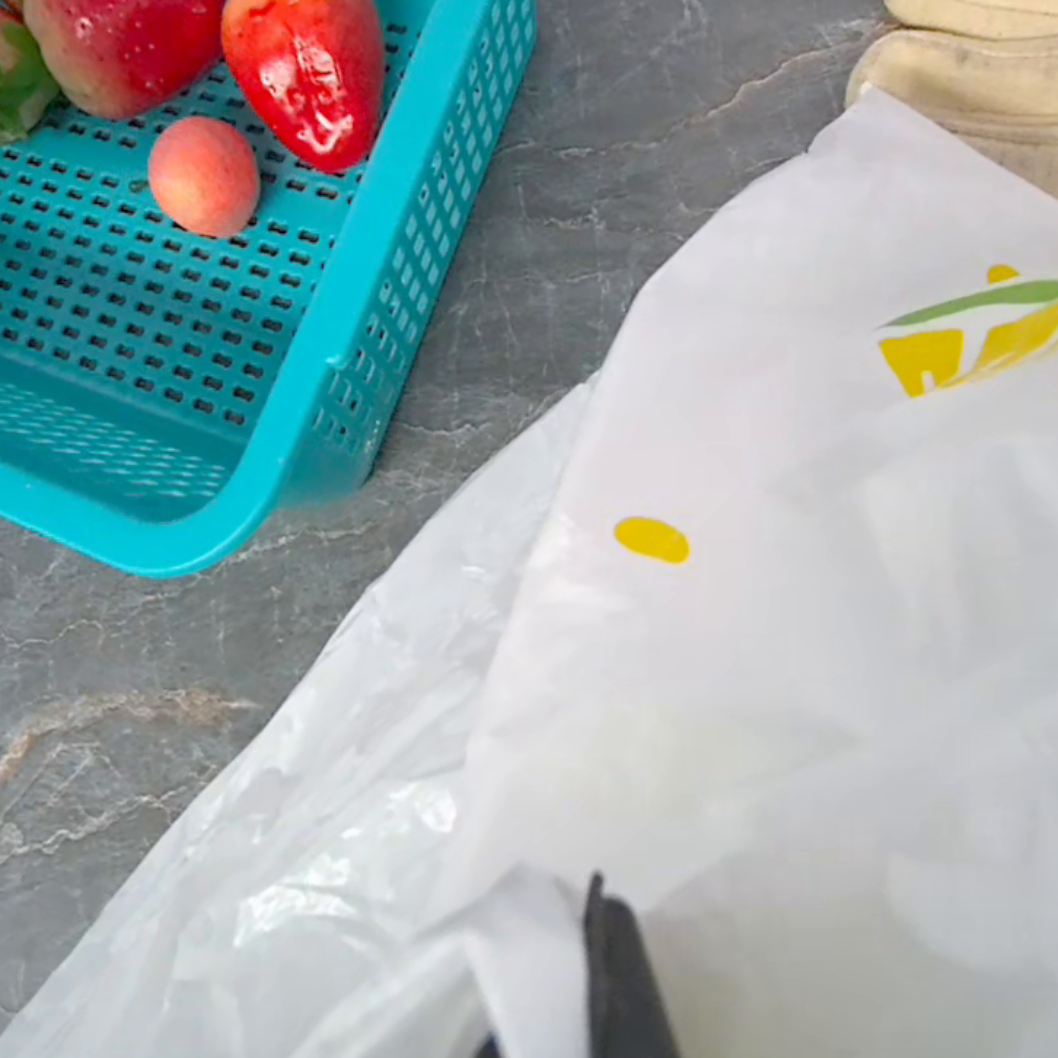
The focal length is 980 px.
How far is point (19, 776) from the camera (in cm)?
35.8
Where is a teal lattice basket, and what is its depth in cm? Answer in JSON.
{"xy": [133, 381], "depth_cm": 39.0}
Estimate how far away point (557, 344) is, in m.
0.347
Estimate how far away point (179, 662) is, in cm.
35.3
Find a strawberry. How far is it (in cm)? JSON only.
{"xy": [308, 64], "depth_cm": 36.1}
